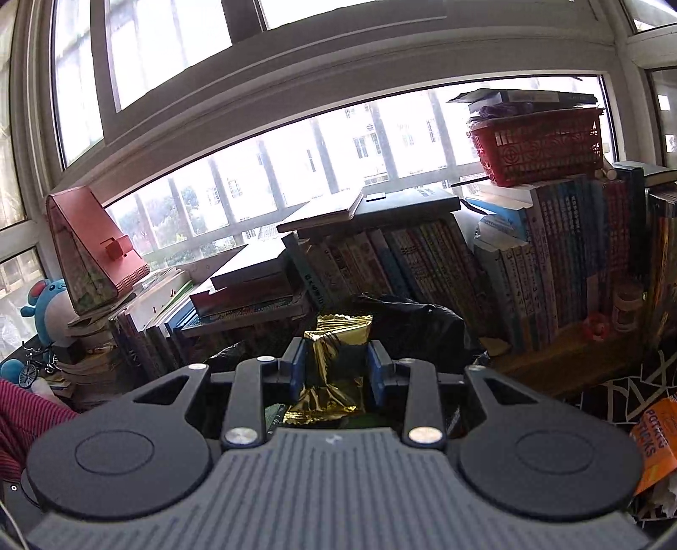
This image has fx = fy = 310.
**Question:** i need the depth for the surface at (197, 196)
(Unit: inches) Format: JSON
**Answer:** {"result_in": 23.3}

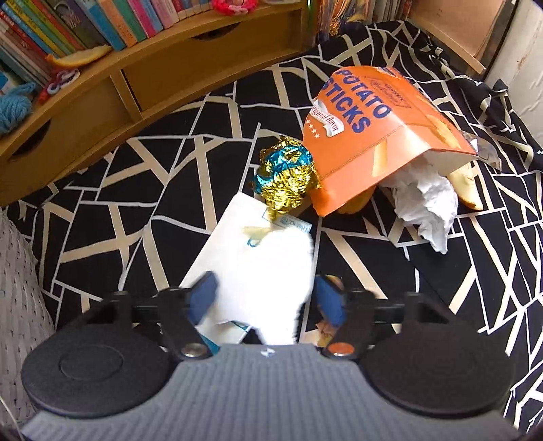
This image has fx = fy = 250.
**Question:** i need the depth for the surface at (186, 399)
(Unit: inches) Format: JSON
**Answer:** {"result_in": 1.6}

